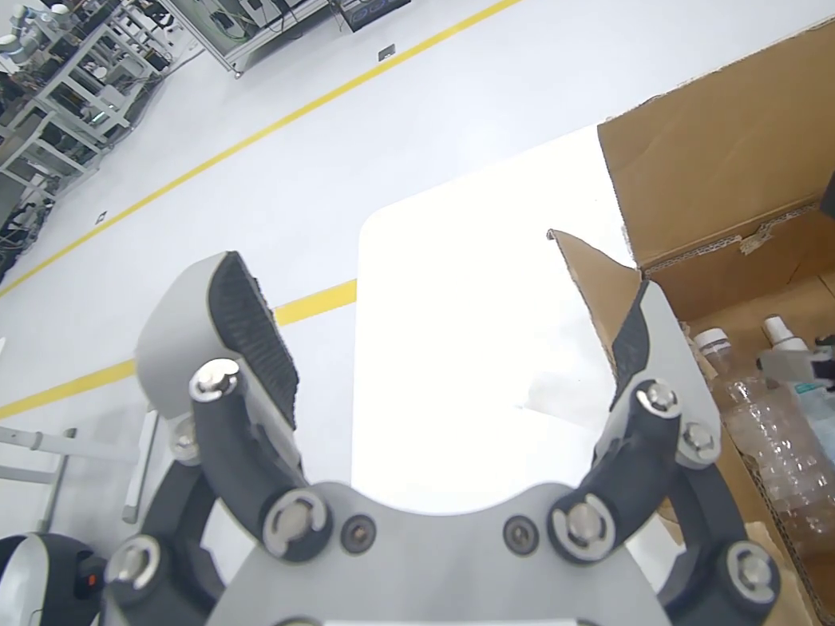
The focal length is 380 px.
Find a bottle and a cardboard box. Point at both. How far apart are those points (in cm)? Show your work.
Bottle: at (764, 421), depth ≈ 32.6 cm
Cardboard box: at (722, 169), depth ≈ 25.7 cm
Offset across the image ≈ 22.6 cm
Depth offset = 32.6 - 25.7 = 6.9 cm
Total distance = sqrt(offset across the image^2 + depth offset^2) = sqrt(22.6^2 + 6.9^2) = 23.6 cm
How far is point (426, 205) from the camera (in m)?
0.651
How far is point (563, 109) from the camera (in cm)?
147.5
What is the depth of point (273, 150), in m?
2.278
